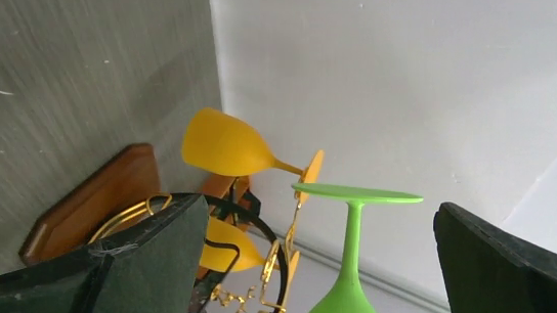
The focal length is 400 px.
how much distance between gripper fingers and the stem located at <349, 273>
Report lengths in millimeters. Answer: 97
